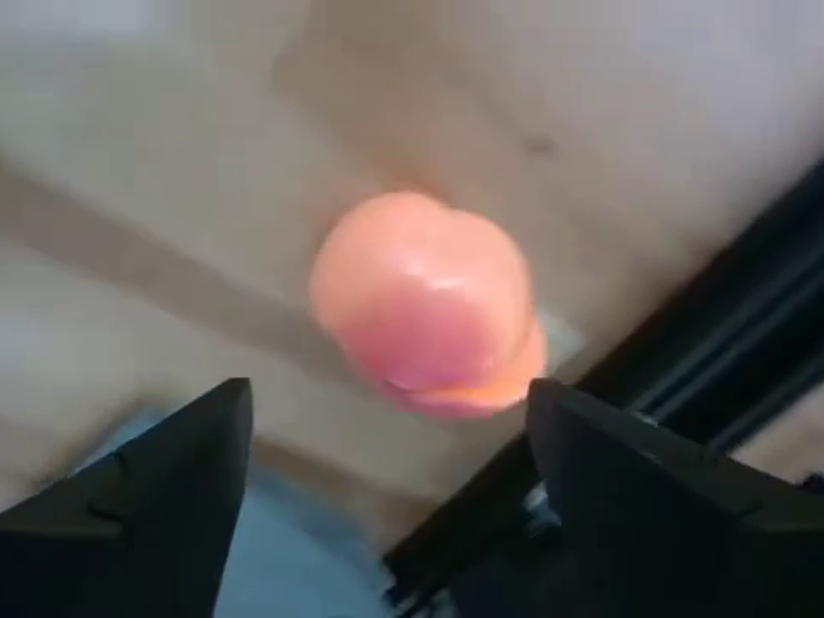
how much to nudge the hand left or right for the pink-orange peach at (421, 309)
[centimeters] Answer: 0.6 cm right.
